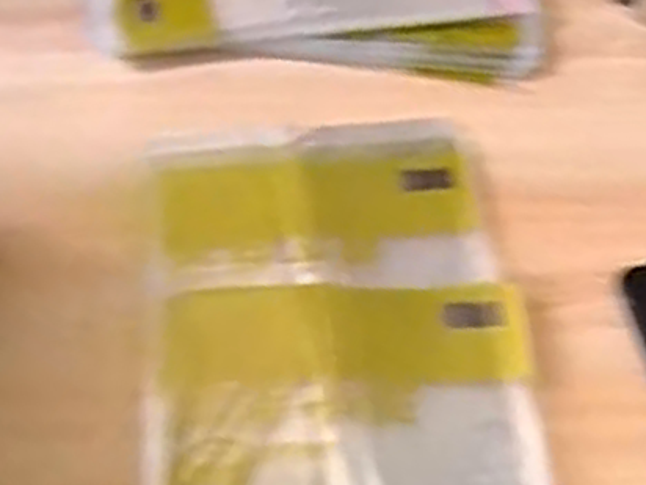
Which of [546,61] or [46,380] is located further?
[546,61]

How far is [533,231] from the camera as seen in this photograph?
69.2cm

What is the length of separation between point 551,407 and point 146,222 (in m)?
0.286

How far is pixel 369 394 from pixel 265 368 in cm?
6.3

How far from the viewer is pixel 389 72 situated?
0.780m

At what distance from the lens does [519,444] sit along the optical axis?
0.595m

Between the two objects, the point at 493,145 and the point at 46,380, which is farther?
the point at 493,145

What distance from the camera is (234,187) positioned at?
2.356ft

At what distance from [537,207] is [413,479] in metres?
0.214

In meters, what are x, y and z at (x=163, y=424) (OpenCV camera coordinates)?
(-0.090, 0.103, 0.606)

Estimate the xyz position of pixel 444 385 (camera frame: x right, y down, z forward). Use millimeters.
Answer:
(72, 85, 629)

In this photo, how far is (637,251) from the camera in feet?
2.250

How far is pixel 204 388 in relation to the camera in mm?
617

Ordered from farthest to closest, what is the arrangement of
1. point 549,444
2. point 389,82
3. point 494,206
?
point 389,82 → point 494,206 → point 549,444

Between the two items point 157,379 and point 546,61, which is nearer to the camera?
point 157,379

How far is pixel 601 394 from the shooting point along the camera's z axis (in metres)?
0.625

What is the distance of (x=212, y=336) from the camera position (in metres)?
0.641

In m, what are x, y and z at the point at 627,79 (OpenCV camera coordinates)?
(0.232, -0.124, 0.795)

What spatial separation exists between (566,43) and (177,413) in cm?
41.9

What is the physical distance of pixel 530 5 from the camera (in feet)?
2.632

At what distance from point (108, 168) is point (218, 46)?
136mm

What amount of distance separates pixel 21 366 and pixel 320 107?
0.280m

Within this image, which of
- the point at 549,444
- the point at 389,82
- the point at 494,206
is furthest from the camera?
the point at 389,82
